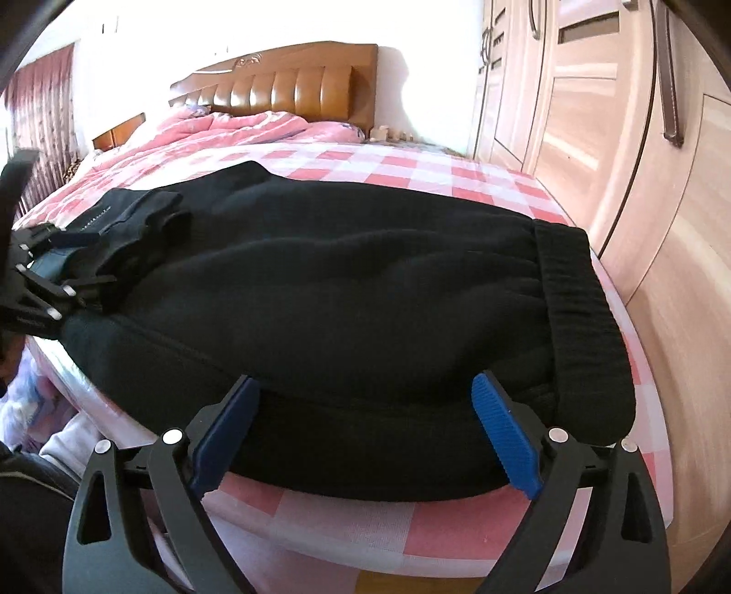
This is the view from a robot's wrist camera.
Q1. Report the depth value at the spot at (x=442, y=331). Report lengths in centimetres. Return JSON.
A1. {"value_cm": 12.7}

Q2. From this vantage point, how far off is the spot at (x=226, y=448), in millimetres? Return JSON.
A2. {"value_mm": 75}

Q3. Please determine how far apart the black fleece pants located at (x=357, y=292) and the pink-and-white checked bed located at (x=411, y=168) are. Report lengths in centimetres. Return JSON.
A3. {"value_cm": 31.3}

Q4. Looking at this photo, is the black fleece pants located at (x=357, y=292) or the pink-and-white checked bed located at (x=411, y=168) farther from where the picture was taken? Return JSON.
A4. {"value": "pink-and-white checked bed"}

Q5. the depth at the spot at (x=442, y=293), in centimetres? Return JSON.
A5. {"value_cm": 14.5}

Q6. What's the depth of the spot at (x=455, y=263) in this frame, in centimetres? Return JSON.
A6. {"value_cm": 15.6}

